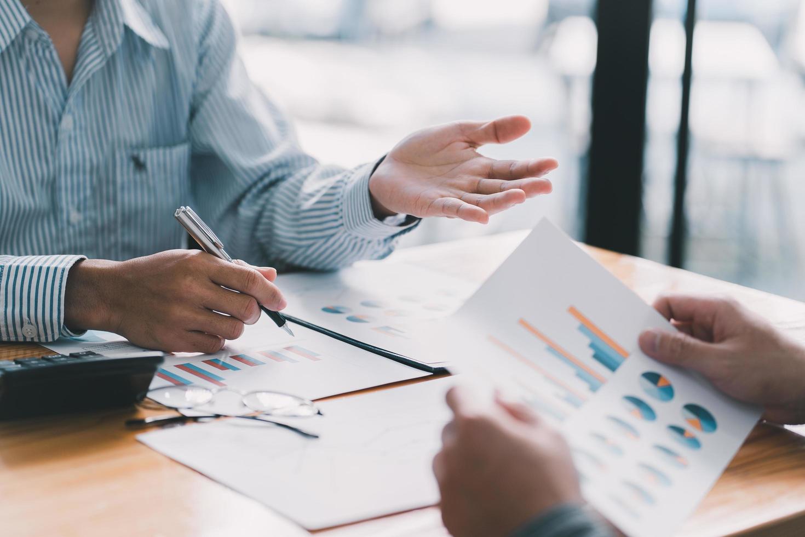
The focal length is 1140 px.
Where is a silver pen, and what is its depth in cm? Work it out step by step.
Position in the image: (217, 250)
Endpoints: (179, 207), (292, 334)
Span in pixels = √((292 - 179)² + (334 - 207)²) = 170 px
Physical span ≈ 13.5 cm
Depth = focal length · physical span / span in pixels = 1140 · 13.5 / 170 = 90.5 cm
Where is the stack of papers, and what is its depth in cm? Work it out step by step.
Position in the image: (332, 463)
Endpoints: (142, 441), (438, 446)
Span in pixels = √((438 - 142)² + (446 - 441)²) = 296 px
Physical span ≈ 18.8 cm
Depth = focal length · physical span / span in pixels = 1140 · 18.8 / 296 = 72.4 cm
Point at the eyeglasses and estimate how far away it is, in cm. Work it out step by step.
Position in the image: (225, 406)
Endpoints: (140, 403), (320, 411)
Span in pixels = √((320 - 140)² + (411 - 403)²) = 180 px
Physical span ≈ 12.4 cm
Depth = focal length · physical span / span in pixels = 1140 · 12.4 / 180 = 78.5 cm
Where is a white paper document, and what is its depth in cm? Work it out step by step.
Position in the image: (265, 364)
Endpoints: (49, 344), (426, 373)
Span in pixels = √((426 - 49)² + (373 - 344)²) = 378 px
Physical span ≈ 28.7 cm
Depth = focal length · physical span / span in pixels = 1140 · 28.7 / 378 = 86.6 cm
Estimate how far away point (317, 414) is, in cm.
77.4
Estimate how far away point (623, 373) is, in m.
0.766
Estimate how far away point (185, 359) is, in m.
0.870
